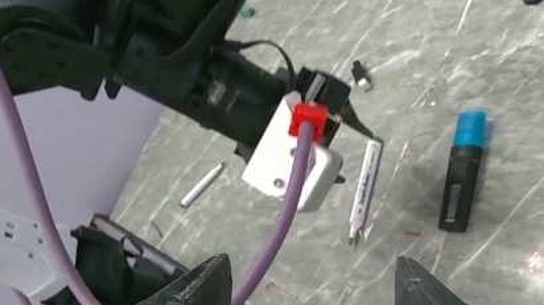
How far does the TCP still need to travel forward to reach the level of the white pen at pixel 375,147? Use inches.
11.7
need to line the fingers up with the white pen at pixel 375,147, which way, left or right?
right
